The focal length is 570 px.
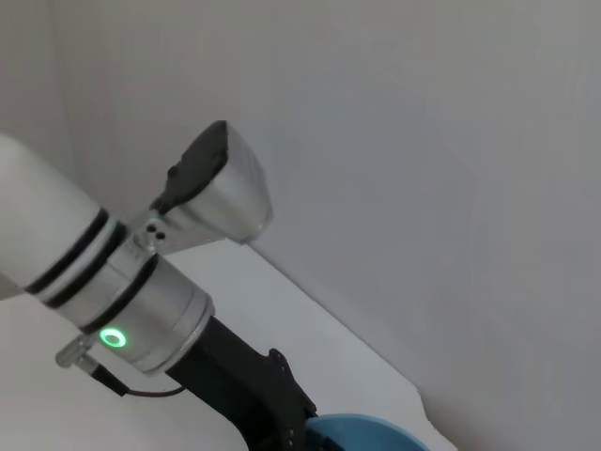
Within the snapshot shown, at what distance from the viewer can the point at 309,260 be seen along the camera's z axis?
0.677 metres

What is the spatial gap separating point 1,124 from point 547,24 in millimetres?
1092

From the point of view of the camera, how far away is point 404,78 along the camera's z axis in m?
0.468

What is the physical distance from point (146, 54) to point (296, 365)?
541mm

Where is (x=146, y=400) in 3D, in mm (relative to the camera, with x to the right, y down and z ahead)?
(-152, 166, 546)

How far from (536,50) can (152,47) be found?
2.039 feet

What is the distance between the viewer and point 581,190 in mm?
373

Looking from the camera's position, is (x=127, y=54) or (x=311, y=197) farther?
(x=127, y=54)

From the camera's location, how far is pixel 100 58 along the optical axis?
103.0 centimetres

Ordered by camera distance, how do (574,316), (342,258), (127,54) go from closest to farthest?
(574,316), (342,258), (127,54)

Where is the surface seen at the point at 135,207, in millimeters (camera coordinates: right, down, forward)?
(-337, -39, 1122)

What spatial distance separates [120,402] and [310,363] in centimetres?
19.0

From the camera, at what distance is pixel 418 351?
0.559m

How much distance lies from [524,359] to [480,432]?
0.337 ft

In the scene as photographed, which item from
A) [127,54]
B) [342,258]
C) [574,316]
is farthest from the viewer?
[127,54]

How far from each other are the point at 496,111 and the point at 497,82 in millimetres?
20

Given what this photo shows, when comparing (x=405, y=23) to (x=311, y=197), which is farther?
(x=311, y=197)

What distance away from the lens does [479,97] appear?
16.33 inches

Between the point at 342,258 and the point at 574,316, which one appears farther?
the point at 342,258

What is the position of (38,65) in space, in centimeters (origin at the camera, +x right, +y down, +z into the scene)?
(-52.3, -31.5, 111.8)

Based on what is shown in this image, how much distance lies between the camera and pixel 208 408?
540 millimetres

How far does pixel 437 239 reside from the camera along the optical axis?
1.624 feet

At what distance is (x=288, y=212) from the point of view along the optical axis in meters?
0.681
